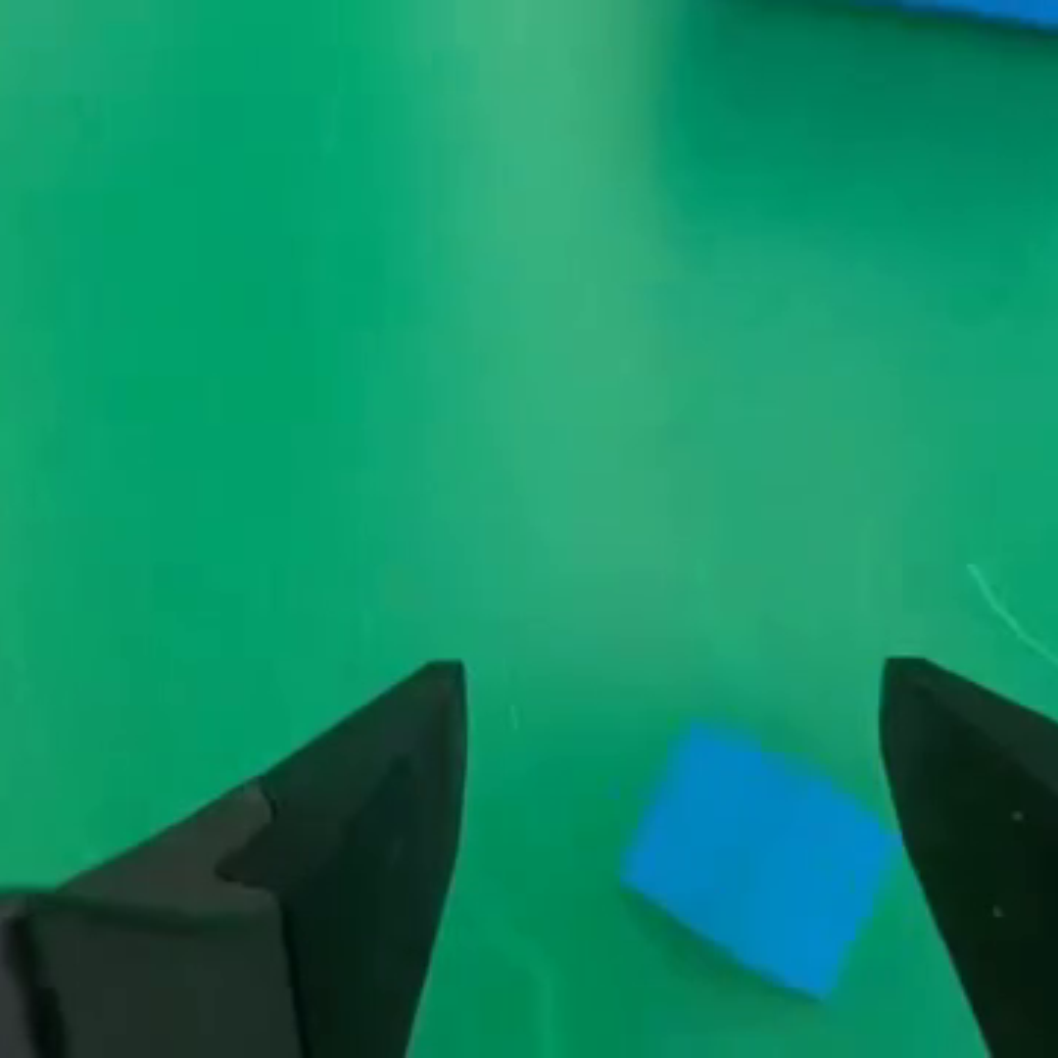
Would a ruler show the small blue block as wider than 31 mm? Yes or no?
Yes

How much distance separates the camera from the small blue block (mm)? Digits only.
162

